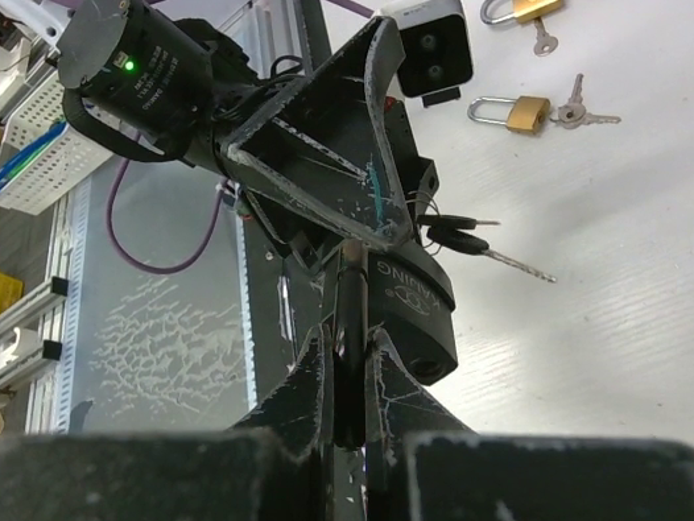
Camera distance of the spot at (573, 413)?
Answer:
33.5 cm
What's the distance from my viewpoint to the spot at (276, 139)?
Answer:
20.8 cm
How far away does the spot at (189, 402) sit from the point where this was shot?
Answer:
56.1 cm
Report the depth value at the spot at (652, 434).
Answer:
30.5 cm
hey which is further back, the spot at (119, 280) or the spot at (674, 33)
Answer:
the spot at (119, 280)
How far is the spot at (0, 369) from me, looking through this camera?
Answer:
81.6 cm
